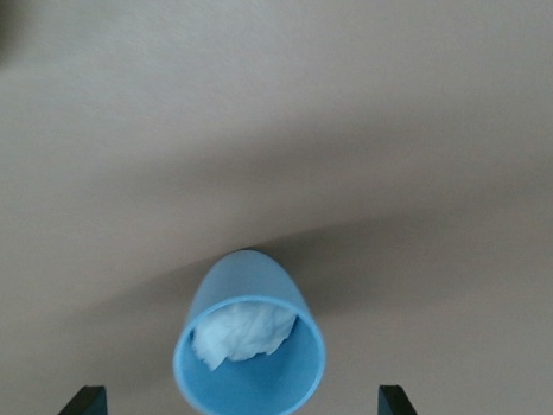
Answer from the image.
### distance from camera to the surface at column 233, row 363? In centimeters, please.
29.7 cm

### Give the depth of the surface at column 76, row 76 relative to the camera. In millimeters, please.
292 mm

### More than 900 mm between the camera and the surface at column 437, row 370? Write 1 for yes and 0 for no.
0

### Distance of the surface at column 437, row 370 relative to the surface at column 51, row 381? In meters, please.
0.307 m

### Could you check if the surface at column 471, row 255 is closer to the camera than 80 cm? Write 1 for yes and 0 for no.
1

